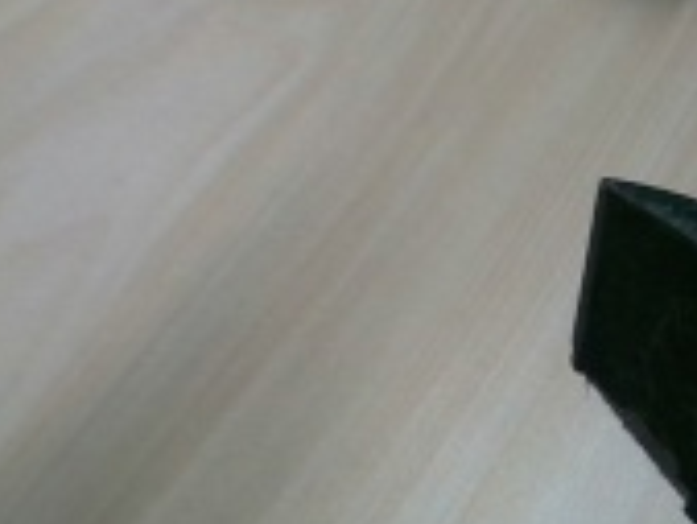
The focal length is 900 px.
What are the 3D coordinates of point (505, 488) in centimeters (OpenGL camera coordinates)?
(3.2, -4.8, -20.6)

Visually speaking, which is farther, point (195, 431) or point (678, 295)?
point (195, 431)

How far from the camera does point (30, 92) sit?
20.8 cm

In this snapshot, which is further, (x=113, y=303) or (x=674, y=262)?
(x=113, y=303)

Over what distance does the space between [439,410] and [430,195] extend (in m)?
0.06

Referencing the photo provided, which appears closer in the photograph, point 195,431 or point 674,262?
point 674,262

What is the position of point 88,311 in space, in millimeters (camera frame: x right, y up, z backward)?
(-57, -11, -191)

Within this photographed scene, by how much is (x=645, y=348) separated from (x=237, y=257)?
125 mm

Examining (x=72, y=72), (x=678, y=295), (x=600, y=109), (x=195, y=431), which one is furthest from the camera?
(x=600, y=109)

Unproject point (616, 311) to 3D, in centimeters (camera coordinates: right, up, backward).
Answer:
(2.7, -0.5, -9.9)

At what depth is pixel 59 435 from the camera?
18.0cm

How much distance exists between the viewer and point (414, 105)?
0.24 m

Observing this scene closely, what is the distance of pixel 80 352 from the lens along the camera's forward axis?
0.19m

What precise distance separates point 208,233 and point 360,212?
39mm

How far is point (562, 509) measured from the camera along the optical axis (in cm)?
20.9

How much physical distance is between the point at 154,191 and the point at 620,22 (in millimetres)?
156

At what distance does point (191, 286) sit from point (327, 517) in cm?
5.7

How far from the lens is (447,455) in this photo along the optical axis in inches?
8.09

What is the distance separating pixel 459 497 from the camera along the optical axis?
0.665ft

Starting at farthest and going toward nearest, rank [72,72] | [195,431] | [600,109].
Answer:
[600,109], [72,72], [195,431]

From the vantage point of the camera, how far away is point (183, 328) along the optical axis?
0.647 feet

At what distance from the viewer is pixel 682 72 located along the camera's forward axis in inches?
10.95
